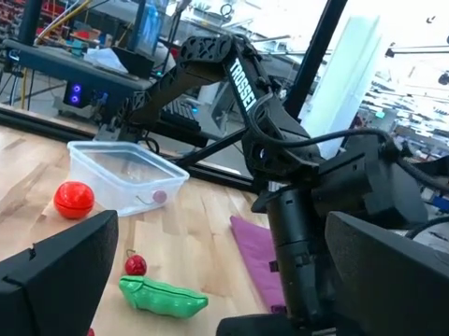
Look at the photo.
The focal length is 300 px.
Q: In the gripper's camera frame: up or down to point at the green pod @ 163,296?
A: I'd say down.
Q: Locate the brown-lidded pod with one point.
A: I can't find the brown-lidded pod in this picture.
